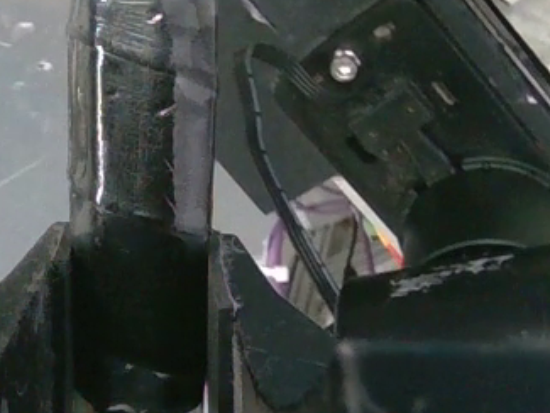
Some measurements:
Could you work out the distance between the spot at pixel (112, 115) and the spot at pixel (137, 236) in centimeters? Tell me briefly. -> My estimate is 2.1 cm.
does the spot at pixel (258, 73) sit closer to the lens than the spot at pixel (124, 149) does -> nope
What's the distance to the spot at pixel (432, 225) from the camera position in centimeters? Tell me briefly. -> Depth: 27.7 cm.
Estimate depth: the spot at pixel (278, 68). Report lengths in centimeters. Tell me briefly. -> Roughly 30.4 cm.
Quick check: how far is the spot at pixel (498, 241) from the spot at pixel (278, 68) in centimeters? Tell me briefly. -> Roughly 11.1 cm.
